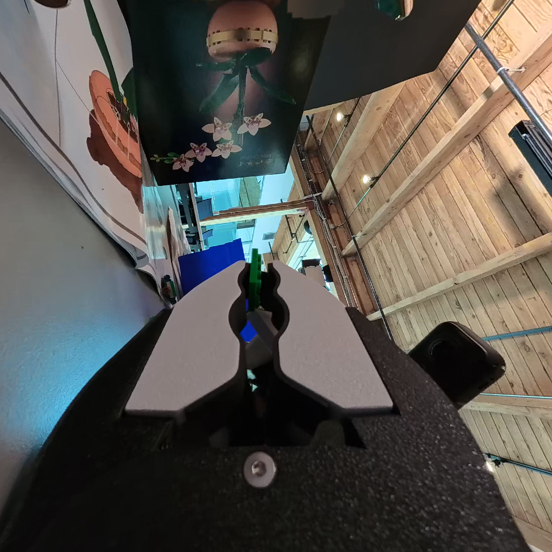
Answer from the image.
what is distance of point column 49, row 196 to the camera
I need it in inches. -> About 3.3 in from the camera.
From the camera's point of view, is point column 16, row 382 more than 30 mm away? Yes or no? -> Yes
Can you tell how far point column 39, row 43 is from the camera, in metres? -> Roughly 0.093 m.
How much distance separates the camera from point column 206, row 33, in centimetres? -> Point column 206, row 33 sits about 22.6 cm away.
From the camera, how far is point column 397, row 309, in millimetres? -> Roughly 3883 mm from the viewpoint.
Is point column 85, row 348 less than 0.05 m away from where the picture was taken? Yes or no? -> No
